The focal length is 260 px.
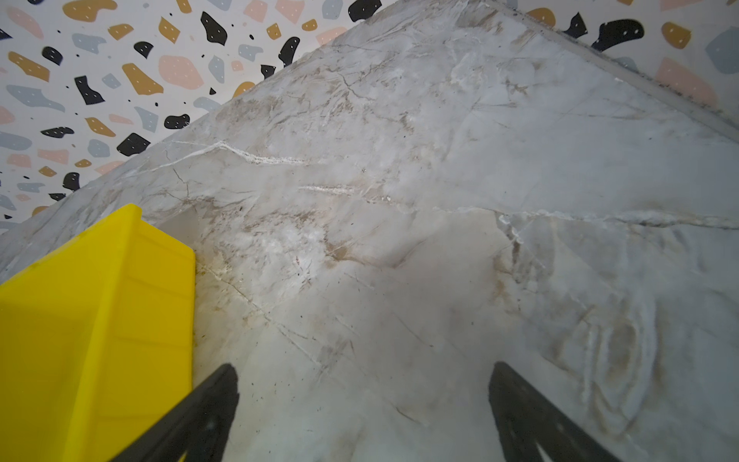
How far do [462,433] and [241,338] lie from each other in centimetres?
17.4

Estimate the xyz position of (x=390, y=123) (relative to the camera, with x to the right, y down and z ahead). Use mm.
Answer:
(29, -106, 281)

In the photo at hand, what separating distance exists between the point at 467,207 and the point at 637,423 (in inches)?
5.42

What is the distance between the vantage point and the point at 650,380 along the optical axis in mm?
126

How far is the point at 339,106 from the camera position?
32.9 centimetres

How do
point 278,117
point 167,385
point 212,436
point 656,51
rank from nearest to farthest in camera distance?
point 212,436
point 167,385
point 656,51
point 278,117

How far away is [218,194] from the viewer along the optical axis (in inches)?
12.87

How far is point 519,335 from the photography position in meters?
0.15

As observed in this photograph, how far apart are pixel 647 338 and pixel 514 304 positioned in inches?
2.36

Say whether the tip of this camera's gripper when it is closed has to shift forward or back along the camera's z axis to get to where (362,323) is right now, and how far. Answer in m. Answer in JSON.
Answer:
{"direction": "forward", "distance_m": 0.093}

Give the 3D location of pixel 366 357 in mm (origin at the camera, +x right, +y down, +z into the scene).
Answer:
(2, 82, 176)

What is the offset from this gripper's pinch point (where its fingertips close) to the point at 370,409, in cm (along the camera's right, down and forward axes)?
(0.5, 5.5, 6.6)

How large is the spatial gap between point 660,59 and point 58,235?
32.28 inches

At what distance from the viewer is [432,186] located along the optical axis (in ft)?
0.73

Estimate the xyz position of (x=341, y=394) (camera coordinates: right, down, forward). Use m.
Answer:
(-0.015, 0.102, 0.170)

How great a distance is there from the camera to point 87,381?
0.487 feet

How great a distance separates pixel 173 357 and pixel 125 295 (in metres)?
0.06

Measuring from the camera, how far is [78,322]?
292 millimetres

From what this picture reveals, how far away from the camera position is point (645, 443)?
118 mm

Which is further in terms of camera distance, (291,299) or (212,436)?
(291,299)

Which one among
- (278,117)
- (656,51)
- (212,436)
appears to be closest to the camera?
(212,436)

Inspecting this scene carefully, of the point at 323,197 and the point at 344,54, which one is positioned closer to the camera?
the point at 323,197

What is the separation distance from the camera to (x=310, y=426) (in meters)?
0.17

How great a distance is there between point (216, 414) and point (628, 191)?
249 millimetres

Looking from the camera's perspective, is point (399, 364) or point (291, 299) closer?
point (399, 364)

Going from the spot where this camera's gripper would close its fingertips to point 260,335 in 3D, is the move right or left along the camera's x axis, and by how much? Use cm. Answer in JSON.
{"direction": "left", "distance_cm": 8.2}

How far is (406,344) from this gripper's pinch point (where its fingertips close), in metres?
0.09
